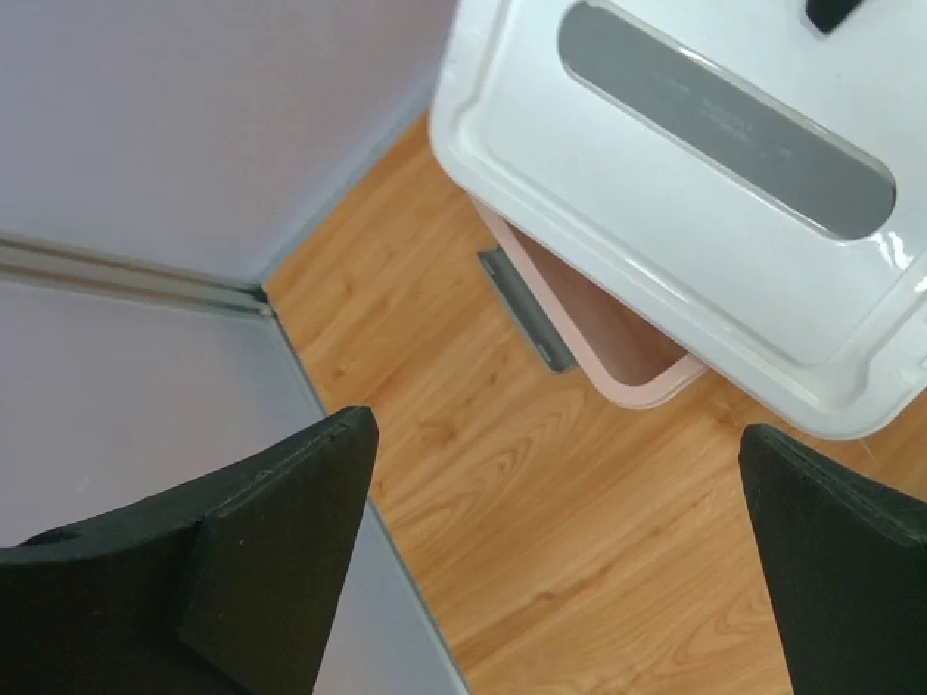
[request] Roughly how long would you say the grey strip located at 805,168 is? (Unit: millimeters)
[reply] About 176 millimeters, I think.
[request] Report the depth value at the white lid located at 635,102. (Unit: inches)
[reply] It's about 12 inches away.
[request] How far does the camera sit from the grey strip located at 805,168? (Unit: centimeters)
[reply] About 27 centimeters.
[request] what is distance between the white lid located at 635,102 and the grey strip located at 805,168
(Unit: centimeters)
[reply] It comes to 9 centimeters.
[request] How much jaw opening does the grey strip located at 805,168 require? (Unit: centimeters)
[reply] Probably around 3 centimeters.
